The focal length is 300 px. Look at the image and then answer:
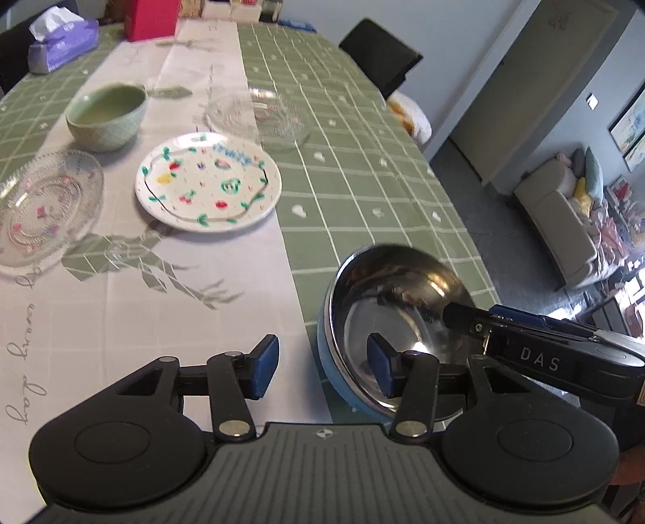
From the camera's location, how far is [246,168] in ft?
1.006

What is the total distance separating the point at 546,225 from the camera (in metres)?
1.961

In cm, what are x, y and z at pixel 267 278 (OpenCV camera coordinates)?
(-4.7, 0.8, 25.0)

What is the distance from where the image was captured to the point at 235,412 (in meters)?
0.066

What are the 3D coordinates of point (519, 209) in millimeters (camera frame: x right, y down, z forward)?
(1788, -543, 2288)

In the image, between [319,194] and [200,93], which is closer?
[319,194]

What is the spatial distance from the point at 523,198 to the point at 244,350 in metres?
2.730

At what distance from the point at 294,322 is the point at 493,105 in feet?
9.165

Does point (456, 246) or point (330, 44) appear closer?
point (456, 246)

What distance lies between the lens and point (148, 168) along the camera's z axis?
25.4 cm

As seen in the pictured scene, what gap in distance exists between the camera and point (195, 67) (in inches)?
16.61

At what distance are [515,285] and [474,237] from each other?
436 millimetres

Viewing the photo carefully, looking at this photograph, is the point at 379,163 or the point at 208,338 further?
the point at 379,163

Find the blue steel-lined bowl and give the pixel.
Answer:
(387, 319)

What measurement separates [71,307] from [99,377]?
0.202 feet

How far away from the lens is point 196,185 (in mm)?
271

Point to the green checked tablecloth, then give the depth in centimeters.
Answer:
[363,193], 35.8 centimeters

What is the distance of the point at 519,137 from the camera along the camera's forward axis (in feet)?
6.217

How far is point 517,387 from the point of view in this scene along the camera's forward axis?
0.233 feet
